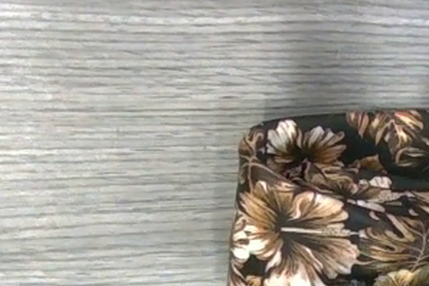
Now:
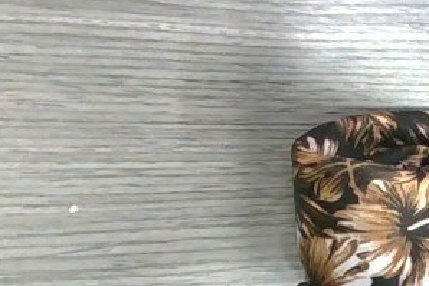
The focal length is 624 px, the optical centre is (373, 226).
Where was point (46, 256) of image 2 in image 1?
out of view
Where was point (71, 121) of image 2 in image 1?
out of view
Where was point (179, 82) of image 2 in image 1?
[67, 70]
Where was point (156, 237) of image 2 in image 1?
[61, 222]
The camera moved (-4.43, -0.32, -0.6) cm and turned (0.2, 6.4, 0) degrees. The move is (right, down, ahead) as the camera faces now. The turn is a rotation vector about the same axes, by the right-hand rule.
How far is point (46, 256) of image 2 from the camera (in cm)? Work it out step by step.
In image 1: out of view, so can't triangulate
Depth ≈ 15.2 cm
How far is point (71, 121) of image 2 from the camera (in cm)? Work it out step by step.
In image 1: out of view, so can't triangulate
Depth ≈ 14.2 cm
